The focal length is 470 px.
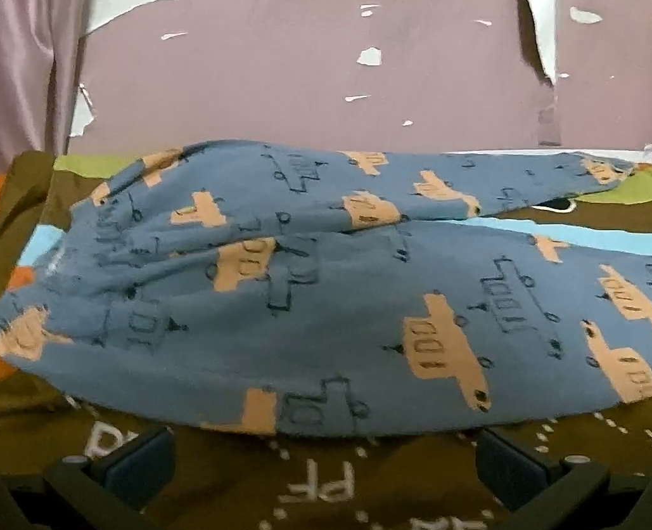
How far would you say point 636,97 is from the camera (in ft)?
2.05

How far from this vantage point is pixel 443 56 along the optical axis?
0.53 m

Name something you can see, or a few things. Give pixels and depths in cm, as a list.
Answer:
- pink wall (320, 36): 49.0 cm

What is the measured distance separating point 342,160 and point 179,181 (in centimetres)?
16.5

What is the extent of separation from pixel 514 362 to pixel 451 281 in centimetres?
8.1

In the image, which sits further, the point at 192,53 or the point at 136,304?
the point at 192,53

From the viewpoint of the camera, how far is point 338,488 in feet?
0.62

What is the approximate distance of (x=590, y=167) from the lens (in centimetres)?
53.4

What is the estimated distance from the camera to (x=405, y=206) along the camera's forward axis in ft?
1.28

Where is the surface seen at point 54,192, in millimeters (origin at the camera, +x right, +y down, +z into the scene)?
(-247, -73, 378)

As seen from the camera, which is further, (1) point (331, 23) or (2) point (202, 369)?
(1) point (331, 23)

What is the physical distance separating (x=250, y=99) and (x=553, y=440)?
0.45 metres

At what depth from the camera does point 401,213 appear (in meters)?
0.38

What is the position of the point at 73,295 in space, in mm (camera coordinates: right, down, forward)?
(-160, 16, 268)

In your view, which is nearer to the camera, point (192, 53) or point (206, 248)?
point (206, 248)

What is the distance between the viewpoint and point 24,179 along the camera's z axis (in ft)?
1.23

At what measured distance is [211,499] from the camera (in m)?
0.18

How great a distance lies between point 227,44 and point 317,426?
42.0 centimetres
